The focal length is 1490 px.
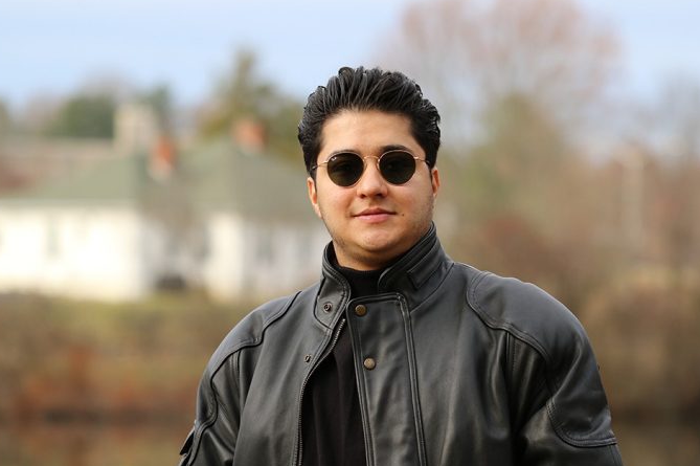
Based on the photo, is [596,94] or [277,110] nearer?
[596,94]

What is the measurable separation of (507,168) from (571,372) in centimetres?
5058

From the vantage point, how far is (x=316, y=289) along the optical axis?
3511 millimetres

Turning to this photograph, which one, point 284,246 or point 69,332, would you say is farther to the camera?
point 284,246

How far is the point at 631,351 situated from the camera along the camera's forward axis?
3722 cm

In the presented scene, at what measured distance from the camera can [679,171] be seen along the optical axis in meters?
52.2

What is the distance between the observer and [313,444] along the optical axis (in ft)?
10.8

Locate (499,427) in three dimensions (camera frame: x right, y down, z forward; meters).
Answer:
(0.31, 0.41, 3.13)

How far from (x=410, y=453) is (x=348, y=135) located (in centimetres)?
74

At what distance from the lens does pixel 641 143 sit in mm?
54916

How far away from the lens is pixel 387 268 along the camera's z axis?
131 inches

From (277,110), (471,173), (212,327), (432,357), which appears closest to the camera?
(432,357)

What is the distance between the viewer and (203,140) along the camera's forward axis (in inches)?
2737

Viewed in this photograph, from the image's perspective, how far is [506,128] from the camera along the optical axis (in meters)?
54.5

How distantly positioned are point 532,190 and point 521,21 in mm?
10591

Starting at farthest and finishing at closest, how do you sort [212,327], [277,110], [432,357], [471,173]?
1. [277,110]
2. [471,173]
3. [212,327]
4. [432,357]

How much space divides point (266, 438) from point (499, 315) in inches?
23.2

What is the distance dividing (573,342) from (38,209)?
171 ft

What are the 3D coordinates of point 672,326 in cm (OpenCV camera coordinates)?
(819, 237, 3786)

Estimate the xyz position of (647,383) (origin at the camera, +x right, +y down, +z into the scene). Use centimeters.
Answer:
(741, 376, 3716)

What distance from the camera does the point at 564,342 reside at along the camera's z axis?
3172 mm

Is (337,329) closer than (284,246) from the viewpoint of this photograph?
Yes

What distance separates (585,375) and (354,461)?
0.53 m
